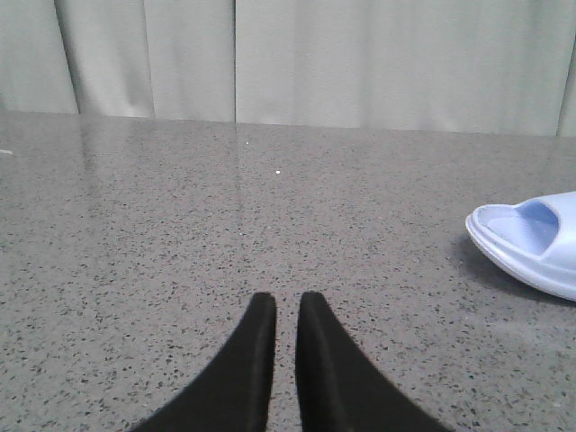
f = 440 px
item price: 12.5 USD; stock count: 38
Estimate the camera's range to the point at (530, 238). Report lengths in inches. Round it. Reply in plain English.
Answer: The z-distance from the camera to the point at (530, 238) is 11 inches.
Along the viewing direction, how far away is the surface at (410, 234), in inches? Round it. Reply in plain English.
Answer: The range from the camera to the surface at (410, 234) is 13 inches.
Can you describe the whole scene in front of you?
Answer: I see a wide, speckled grey-brown surface with a pale, ridged vertical backdrop behind it. A white and pale blue object with a rounded edge is partly in view on the right. Dark gripper fingers show at the bottom of the view.
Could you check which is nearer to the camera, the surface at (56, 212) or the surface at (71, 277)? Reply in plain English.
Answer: Between the surface at (56, 212) and the surface at (71, 277), the one more in the foreground is the surface at (71, 277).
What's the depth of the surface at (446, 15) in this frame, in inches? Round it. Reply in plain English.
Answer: The surface at (446, 15) has a depth from the camera of 22 inches.
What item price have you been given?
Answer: 12.5 USD
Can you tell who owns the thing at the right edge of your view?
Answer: No, I can't tell from the photo.
